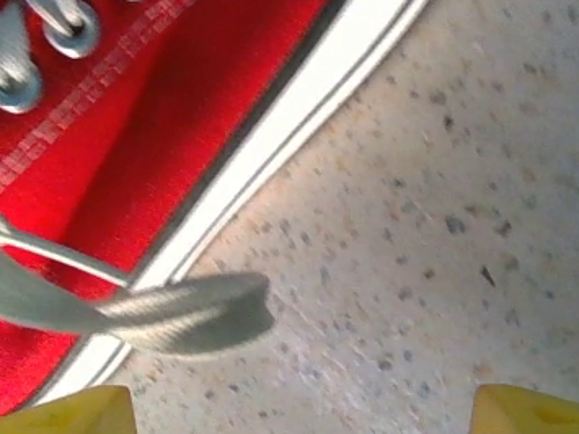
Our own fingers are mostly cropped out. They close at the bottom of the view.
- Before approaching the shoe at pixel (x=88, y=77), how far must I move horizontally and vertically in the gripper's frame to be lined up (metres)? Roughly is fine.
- Move 0.04 m to the left and 0.04 m up.
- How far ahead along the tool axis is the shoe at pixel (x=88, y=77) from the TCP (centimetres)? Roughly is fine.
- It's 5 cm.
